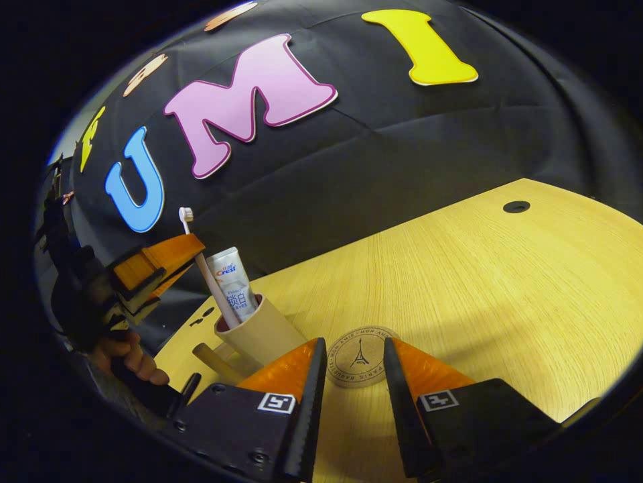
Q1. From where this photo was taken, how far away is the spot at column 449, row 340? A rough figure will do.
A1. Approx. 16cm.

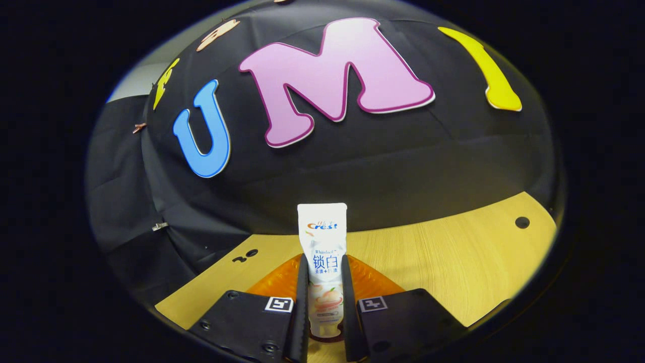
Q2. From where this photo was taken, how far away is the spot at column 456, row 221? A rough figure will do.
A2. Approx. 32cm.

